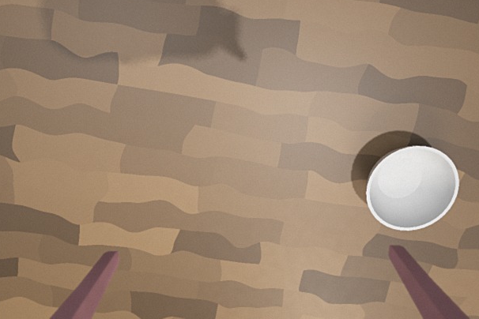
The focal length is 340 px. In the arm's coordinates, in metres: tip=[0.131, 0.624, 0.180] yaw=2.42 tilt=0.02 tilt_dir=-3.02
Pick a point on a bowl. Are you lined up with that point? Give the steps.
Bowl: at (412, 187)
Spot straight below the gripper: (246, 113)
Offset right in the image ≈ 0.170 m
Offset up in the image ≈ -0.082 m
Image right, in the arm's axes = (cos(yaw), sin(yaw)) = (cos(2.42), sin(2.42)) = (-0.751, 0.661)
Image up, in the arm's axes = (-sin(yaw), cos(yaw)) = (-0.661, -0.751)
Move = offset right · image right + offset up · image up = 0.170 · (-0.751, 0.661) + (-0.082) · (-0.661, -0.751) = (-0.073, 0.174) m
New position = tip + move = (0.131, 0.624) + (-0.073, 0.174) = (0.058, 0.798) m
Length of the move = √((-0.073)² + 0.174²) = 0.189 m
Lined up (within 0.02 m)? 0.189 ≥ 0.02, so no
